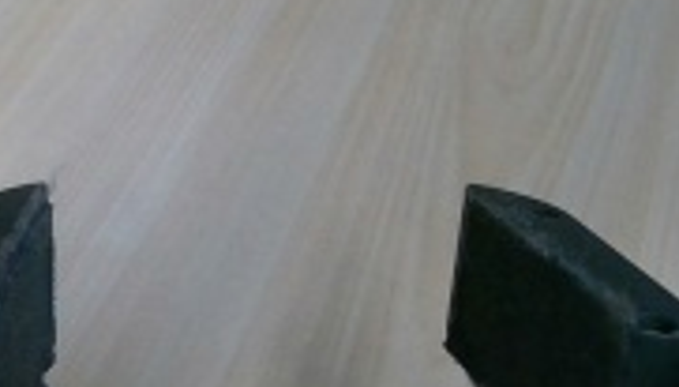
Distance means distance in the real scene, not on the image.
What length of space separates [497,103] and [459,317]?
0.119 meters

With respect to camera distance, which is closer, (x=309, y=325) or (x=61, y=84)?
(x=309, y=325)

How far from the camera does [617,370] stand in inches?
3.10

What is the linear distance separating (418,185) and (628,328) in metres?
0.125

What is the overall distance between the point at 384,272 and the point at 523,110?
0.206 feet

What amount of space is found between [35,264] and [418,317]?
10.7 centimetres

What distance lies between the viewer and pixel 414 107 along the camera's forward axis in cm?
21.7

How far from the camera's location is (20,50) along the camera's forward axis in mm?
213

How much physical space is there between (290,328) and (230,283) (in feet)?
0.055

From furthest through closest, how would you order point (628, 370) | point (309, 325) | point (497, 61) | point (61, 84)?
1. point (497, 61)
2. point (61, 84)
3. point (309, 325)
4. point (628, 370)

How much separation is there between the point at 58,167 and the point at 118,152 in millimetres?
15

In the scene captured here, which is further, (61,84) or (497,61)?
(497,61)

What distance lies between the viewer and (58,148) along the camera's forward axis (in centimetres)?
19.5

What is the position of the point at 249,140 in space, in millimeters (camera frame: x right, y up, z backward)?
(-23, 13, -204)

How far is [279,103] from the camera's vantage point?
212mm

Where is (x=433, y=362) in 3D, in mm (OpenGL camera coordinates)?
(18, -35, -175)

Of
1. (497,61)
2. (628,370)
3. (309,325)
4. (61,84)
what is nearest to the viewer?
(628,370)

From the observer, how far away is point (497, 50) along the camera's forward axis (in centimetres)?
23.2

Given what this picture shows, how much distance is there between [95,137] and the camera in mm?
198

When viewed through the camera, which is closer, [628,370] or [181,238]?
[628,370]

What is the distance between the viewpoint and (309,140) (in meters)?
0.206

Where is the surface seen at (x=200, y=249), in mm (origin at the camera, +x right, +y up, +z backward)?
(-32, -13, -183)

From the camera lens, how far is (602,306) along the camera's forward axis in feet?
0.267
